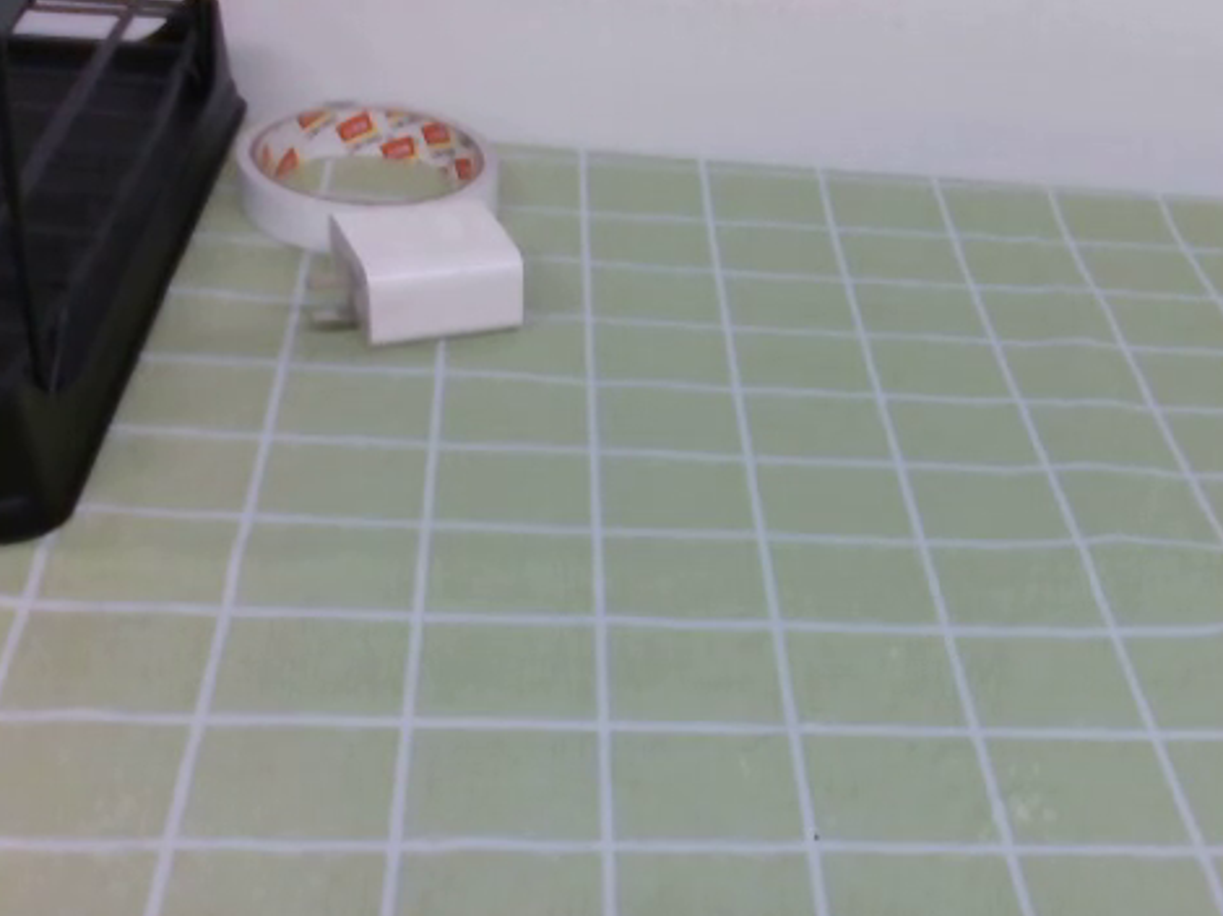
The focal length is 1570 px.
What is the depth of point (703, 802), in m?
0.390
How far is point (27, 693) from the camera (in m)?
0.386
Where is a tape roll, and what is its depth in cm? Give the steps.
Location: (344, 128)
Edge pixels: (242, 197), (479, 138)
Size in the image = sqrt((479 - 242)^2 + (197 - 138)^2) = 244 px
Actual size ≈ 9.5 cm
Depth = focal length * actual size / size in the image = 1570 * 9.5 / 244 = 61.1 cm
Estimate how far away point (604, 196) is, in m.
0.628
